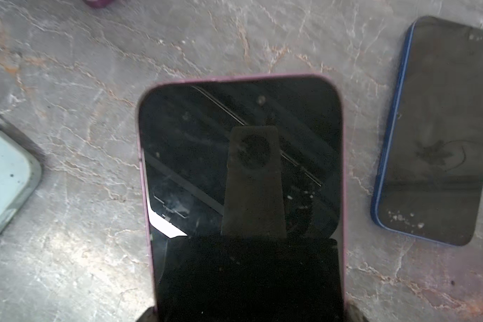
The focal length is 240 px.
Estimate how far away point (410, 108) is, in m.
0.169
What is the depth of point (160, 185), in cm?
8.5
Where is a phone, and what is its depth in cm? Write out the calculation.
Pixel: (454, 56)
Opposite edges: (418, 237), (461, 24)
Apparent size = sqrt((461 - 418)^2 + (237 - 24)^2) = 217 px
Physical size ≈ 14.6 cm
Depth = focal length * physical size / apparent size = 240 * 14.6 / 217 = 16.1 cm
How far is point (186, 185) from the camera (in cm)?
8.5
